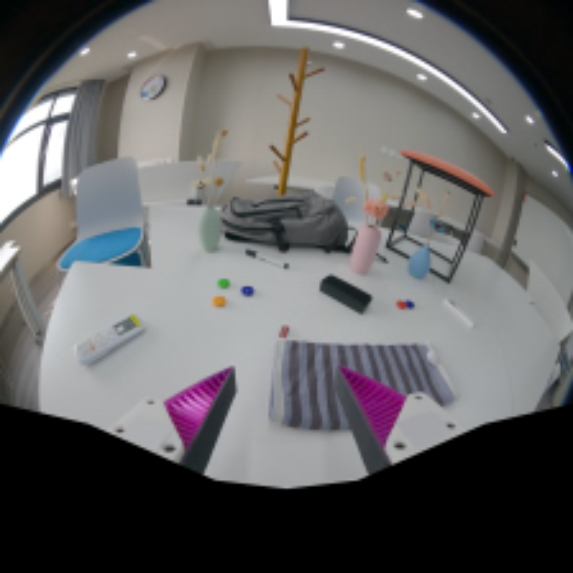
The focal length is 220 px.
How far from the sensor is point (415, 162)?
0.679m

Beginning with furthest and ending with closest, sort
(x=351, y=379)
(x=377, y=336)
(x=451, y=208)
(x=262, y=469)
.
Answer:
(x=451, y=208), (x=377, y=336), (x=262, y=469), (x=351, y=379)

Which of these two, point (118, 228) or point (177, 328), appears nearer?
point (177, 328)

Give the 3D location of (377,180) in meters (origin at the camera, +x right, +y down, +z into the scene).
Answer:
(1.184, -1.380, 2.533)

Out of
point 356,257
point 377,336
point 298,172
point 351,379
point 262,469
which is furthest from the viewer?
point 298,172

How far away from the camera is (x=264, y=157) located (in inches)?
91.62

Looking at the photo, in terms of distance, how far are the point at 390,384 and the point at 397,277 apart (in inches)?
19.12

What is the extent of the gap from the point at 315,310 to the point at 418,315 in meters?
0.300

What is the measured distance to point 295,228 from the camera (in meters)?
0.708

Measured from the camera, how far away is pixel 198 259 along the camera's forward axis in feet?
2.024

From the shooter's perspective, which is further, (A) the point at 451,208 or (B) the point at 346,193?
(A) the point at 451,208

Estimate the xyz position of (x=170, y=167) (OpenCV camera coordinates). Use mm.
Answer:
(-830, -840, 1268)

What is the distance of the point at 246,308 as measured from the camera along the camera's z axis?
47.6 cm

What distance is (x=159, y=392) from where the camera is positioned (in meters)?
0.270

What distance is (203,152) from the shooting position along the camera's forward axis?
2228 mm

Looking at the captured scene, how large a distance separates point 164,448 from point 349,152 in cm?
296.1

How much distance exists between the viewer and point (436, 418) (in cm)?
7.1

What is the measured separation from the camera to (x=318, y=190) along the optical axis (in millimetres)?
1891

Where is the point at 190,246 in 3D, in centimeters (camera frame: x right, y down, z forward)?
(-31.5, -12.7, 68.0)

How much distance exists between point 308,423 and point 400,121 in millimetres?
3266

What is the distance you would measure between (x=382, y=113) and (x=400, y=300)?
2790 mm

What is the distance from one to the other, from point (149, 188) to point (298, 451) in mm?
1758

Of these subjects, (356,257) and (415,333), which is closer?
(415,333)
